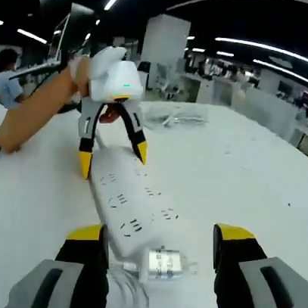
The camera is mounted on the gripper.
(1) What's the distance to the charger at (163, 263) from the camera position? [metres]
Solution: Roughly 0.125 metres.
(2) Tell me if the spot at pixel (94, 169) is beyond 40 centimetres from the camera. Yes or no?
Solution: No.
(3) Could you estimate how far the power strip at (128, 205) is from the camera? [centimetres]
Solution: Roughly 19.1 centimetres from the viewpoint.
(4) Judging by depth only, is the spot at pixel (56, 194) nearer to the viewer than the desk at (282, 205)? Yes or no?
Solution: Yes.
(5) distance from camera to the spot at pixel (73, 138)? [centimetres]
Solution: It's roughly 37.1 centimetres from the lens.
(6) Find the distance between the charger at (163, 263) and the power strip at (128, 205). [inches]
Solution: Roughly 3.4 inches in a straight line.
